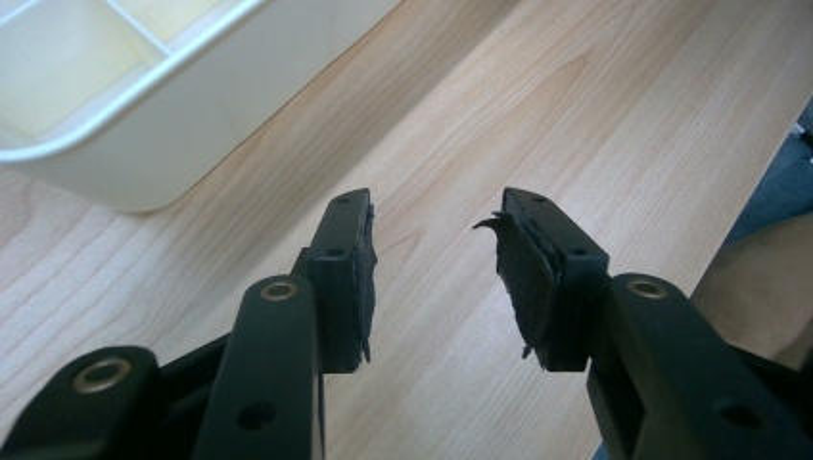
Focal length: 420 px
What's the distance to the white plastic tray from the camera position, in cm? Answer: about 10.6cm
